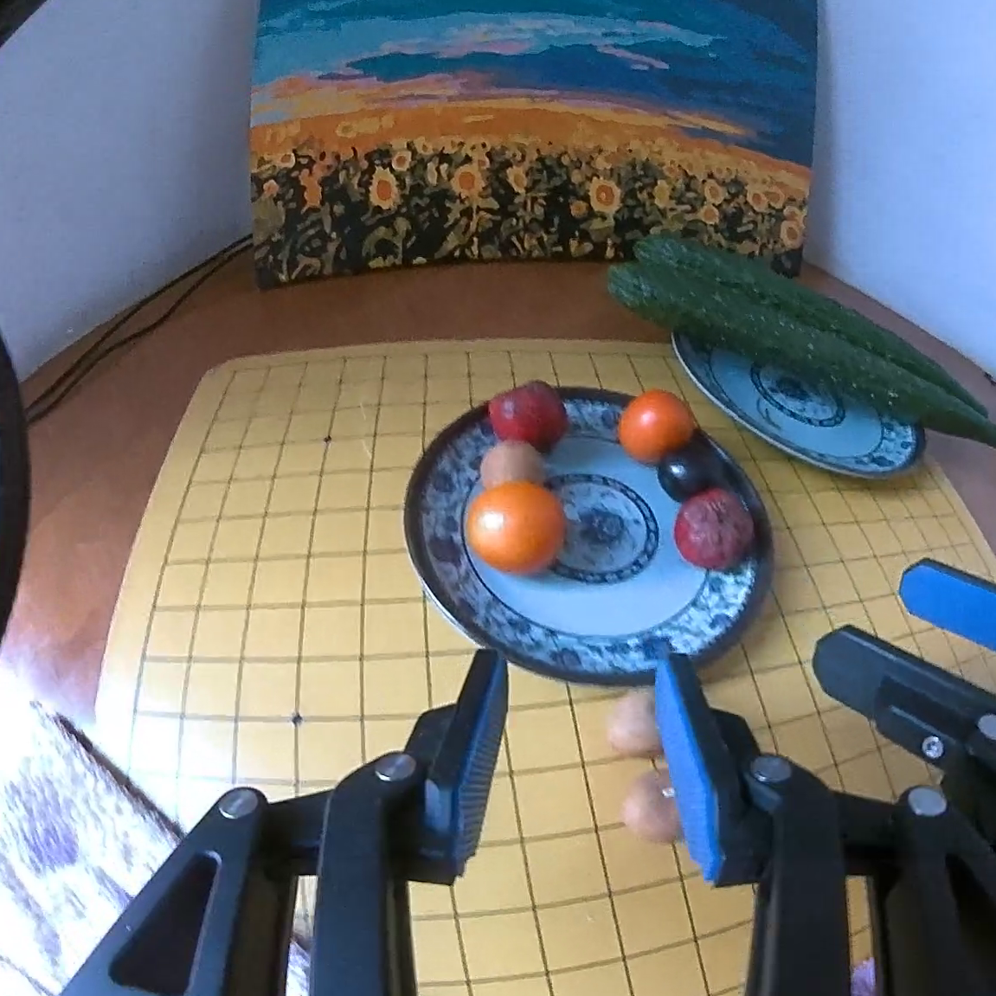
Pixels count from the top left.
If a laser pointer's dot moved from the wrinkled red fruit located at (712, 530) to the sunflower painting on a screen displaying this picture, would it travel right or left?
Left.

Splitting the image down the middle and listing items per half, on which half's list, left or right, does the wrinkled red fruit located at (712, 530) appear?
Right.

Suppose a radar at the camera lens pinged once. Would the echo off the sunflower painting arrive before the echo off the wrinkled red fruit located at (712, 530)?
No.

If the robot must leave behind whichever item appears nearer the bottom of the photo, which of the wrinkled red fruit located at (712, 530) or the sunflower painting does it take?
The sunflower painting.

